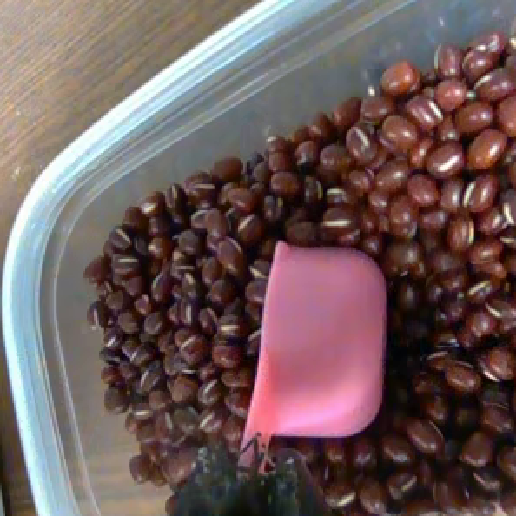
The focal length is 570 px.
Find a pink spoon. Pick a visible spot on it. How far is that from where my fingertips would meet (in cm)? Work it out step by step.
Where the fingertips would meet: at (261, 477), depth ≈ 9.5 cm
Pink spoon: at (324, 330), depth ≈ 11.2 cm
Ahead = object depth - fingertip depth = 11.2 - 9.5 = 1.7 cm
Right of the fingertips ≈ 1.2 cm
Down from the fingertips ≈ -2.3 cm
Distance = √(ahead² + right² + down²) = √(1.7² + 1.2² + (-2.3)²) = 3.1 cm
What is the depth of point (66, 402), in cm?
14.5
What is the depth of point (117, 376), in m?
0.152
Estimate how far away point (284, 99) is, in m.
0.123
